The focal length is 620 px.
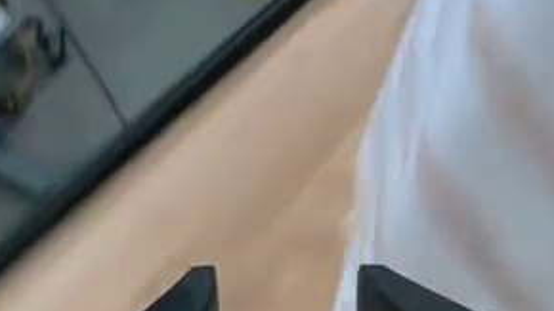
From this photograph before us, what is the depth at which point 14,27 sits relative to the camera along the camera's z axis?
9.650 ft

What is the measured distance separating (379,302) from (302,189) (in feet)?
1.11

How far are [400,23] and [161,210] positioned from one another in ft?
0.92

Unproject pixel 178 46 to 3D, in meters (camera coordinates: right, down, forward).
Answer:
(-0.443, -0.481, 2.765)

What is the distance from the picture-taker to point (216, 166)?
475 mm

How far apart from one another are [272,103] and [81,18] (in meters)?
3.09

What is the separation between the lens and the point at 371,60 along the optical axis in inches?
21.27

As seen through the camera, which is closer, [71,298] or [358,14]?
[71,298]

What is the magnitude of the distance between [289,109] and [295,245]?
0.499 feet

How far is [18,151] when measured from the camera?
240.9 cm

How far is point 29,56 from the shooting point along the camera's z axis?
2.93 m

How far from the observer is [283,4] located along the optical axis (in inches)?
25.05

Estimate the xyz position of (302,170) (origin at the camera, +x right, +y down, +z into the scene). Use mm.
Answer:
(17, 12, 447)

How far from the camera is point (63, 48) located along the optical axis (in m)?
3.03

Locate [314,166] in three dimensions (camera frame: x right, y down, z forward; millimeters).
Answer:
(26, 9, 448)

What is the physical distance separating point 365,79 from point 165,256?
22.5cm

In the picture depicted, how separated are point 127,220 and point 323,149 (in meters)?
0.15

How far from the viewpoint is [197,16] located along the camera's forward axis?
2974mm

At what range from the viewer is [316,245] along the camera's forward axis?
1.268 feet
